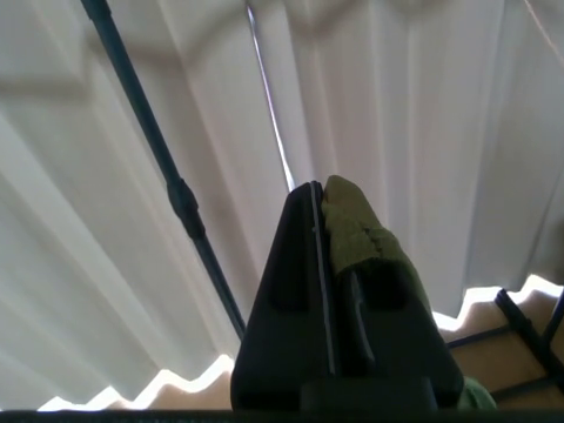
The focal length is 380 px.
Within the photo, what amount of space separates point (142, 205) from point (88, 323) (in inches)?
16.96

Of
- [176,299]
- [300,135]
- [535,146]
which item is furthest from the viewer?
[176,299]

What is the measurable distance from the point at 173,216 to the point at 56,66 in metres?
0.314

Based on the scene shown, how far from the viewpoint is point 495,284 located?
3.762ft

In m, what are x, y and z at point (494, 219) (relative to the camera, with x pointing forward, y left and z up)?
(0.944, -0.535, -0.018)

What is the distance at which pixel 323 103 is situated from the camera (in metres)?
0.681

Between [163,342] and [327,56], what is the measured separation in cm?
84.1

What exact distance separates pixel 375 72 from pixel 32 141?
1.813 feet

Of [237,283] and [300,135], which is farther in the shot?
[237,283]

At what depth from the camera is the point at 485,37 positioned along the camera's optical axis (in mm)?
604

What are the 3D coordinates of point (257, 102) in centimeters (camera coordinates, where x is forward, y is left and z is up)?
(61.2, 3.9, 17.5)

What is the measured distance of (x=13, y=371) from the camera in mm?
1049

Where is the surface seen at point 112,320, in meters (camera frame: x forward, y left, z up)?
(0.998, 0.439, -0.281)

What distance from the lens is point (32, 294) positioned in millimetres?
851

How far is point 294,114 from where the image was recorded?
0.616 m

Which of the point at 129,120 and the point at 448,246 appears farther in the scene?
the point at 448,246

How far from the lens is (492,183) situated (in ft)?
2.832

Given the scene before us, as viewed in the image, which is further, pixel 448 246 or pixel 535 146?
pixel 448 246

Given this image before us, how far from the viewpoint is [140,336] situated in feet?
3.478

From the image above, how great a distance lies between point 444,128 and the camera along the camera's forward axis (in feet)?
2.397

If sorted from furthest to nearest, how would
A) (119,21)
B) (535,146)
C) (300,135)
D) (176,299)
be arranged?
1. (176,299)
2. (535,146)
3. (300,135)
4. (119,21)

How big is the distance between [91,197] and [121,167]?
80 millimetres

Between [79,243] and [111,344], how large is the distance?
0.414 m
